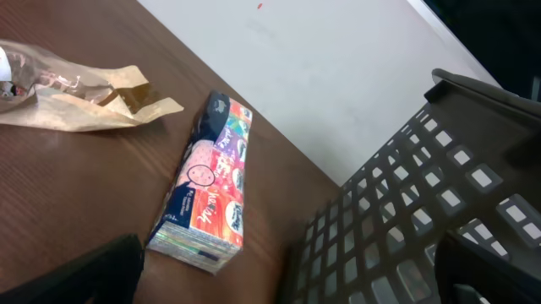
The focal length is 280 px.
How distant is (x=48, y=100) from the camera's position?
24.7cm

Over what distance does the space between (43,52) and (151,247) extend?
0.224m

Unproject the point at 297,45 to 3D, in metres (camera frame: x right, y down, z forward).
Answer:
(0.052, -0.220, 0.559)

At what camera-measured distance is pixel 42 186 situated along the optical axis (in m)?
0.219

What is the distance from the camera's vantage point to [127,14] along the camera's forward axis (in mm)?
511

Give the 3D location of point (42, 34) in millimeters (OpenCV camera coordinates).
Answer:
(-279, -144, 329)

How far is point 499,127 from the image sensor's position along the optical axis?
17.2cm

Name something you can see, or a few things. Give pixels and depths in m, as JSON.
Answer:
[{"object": "colourful tissue pack", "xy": [207, 190], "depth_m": 0.256}]

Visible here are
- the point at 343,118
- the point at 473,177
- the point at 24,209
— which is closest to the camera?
the point at 473,177

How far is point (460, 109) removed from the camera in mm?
221

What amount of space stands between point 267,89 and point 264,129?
0.094 meters

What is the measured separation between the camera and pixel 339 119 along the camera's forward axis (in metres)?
0.605

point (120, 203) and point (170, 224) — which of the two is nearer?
point (170, 224)

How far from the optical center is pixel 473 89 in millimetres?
205

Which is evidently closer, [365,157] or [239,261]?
[239,261]

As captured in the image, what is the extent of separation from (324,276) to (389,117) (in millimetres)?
432

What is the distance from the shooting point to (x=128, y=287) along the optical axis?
88 millimetres

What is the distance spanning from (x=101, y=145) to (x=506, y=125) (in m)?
0.342
